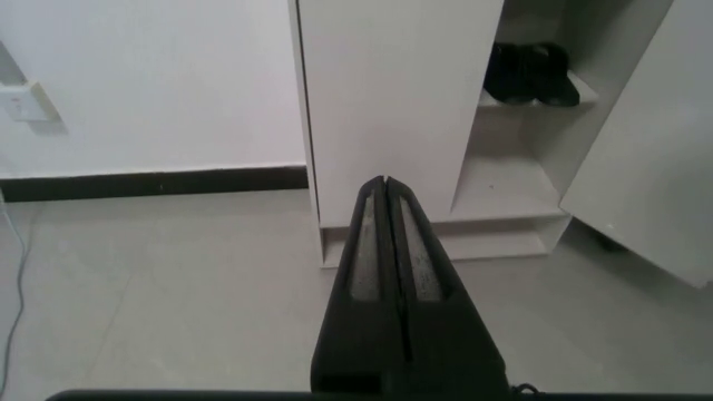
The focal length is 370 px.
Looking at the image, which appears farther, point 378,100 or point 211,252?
point 211,252

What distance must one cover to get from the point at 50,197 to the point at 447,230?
93.6 cm

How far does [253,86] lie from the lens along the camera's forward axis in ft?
2.406

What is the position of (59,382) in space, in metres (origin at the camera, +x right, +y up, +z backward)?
(-0.497, -0.301, -0.605)

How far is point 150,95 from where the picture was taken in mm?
728

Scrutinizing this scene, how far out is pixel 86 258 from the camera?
771 millimetres

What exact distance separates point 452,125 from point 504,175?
11.34 inches

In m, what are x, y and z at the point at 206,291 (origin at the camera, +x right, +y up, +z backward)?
(-0.294, -0.172, -0.716)

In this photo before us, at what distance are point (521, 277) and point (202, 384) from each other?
2.064 ft

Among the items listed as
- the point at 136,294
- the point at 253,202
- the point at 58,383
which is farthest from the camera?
the point at 253,202

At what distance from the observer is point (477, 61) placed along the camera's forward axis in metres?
0.466

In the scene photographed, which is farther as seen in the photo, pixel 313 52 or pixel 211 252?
pixel 211 252

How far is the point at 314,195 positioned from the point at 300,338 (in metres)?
0.265

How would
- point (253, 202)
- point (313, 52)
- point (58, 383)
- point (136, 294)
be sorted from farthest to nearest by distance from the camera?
point (253, 202) → point (136, 294) → point (58, 383) → point (313, 52)

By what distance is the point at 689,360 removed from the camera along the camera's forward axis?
2.083 ft

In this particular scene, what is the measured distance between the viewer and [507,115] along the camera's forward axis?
2.780 ft

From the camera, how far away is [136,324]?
0.669 m

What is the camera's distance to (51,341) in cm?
65.0

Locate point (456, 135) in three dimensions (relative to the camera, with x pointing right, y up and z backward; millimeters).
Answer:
(150, 103, -542)

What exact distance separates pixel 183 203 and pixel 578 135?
857mm

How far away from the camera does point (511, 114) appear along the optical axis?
0.844 m

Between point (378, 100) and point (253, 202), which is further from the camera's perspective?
point (253, 202)

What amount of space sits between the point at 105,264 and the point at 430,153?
706mm
